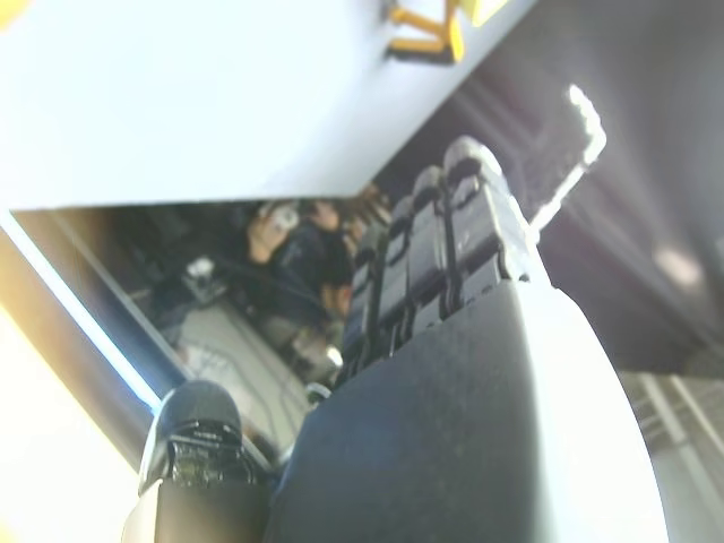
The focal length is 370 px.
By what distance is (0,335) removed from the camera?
0.31 meters
